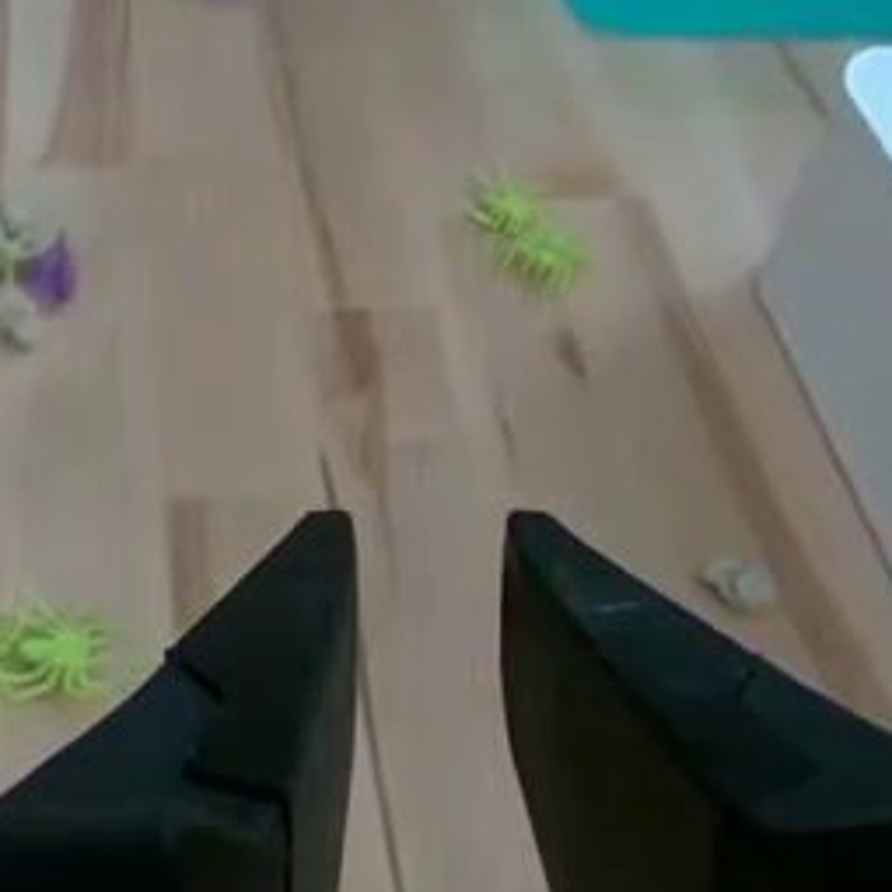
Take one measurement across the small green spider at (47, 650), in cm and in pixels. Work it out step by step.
Physical span ≈ 2.0 cm
Opposite edges: (15, 650), (103, 650)
Span in the image = 103 − 15 = 88 px
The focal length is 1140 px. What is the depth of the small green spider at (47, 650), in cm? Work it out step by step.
Distance = focal length × physical span / span in the image = 1140 × 2.0 / 88 = 25.9 cm
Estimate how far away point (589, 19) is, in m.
0.459
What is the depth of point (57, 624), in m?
0.277
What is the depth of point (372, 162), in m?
0.393
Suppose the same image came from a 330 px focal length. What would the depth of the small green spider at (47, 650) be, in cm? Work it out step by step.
Distance = focal length × physical span / span in the image = 330 × 2.0 / 88 = 7.5 cm
